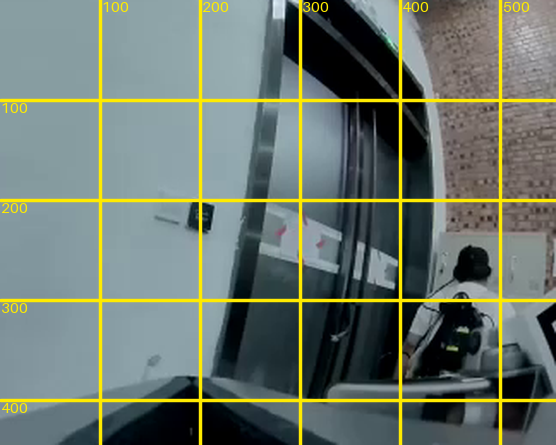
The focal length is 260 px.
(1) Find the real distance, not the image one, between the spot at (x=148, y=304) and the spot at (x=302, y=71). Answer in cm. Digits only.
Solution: 147.6
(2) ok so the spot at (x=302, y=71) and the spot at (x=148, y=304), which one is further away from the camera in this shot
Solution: spot at (x=302, y=71)
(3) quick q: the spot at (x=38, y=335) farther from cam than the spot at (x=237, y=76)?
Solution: No
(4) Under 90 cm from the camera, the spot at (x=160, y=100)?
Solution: Yes
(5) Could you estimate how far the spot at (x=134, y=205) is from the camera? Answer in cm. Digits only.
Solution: 63.9
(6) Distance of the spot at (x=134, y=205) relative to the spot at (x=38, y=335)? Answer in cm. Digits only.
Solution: 44.6
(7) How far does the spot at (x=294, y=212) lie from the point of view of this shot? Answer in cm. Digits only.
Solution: 137.9
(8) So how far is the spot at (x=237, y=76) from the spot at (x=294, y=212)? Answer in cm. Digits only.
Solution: 70.0
